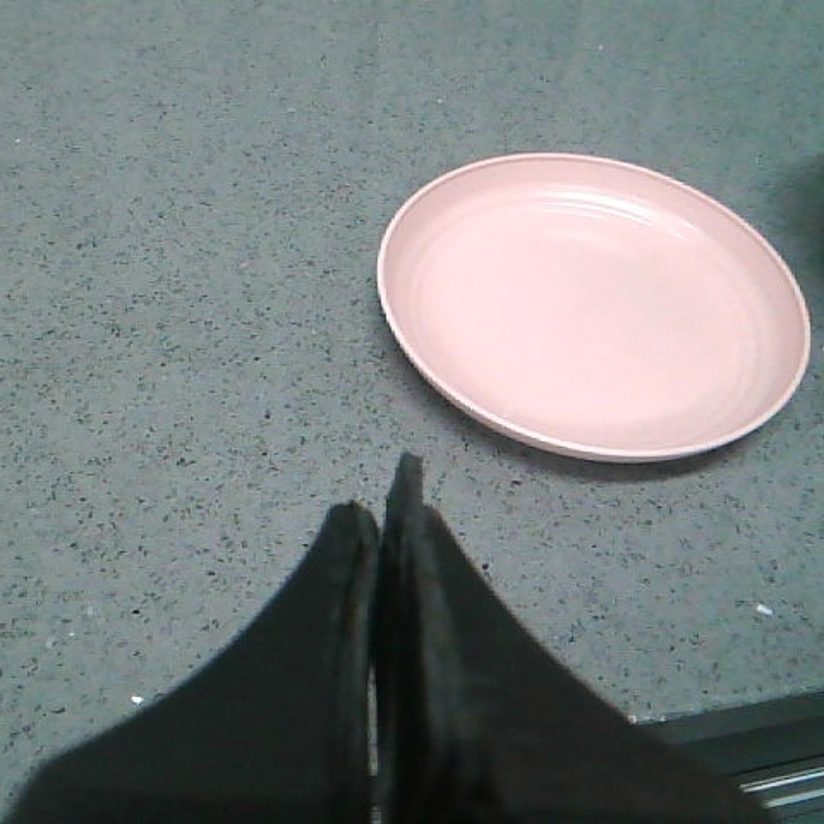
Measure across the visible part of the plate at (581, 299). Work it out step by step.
Real span ≈ 19.3 cm
Opposite edges: (380, 255), (805, 361)
Span in pixels = √((805 − 380)² + (361 − 255)²) = 438 px
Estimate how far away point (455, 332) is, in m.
0.394
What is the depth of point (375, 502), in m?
0.337
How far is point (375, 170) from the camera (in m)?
0.480
